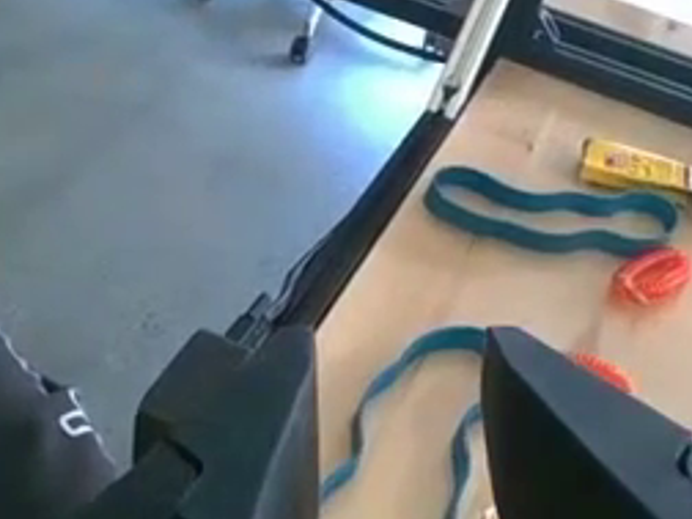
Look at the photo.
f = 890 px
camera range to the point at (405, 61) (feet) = 7.4
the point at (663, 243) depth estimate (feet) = 1.7
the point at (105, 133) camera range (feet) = 6.0
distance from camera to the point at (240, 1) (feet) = 7.7
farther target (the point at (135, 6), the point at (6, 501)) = point at (135, 6)
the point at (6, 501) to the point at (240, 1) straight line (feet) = 6.6
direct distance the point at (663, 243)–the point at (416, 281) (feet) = 0.5
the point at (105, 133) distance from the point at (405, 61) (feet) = 2.7
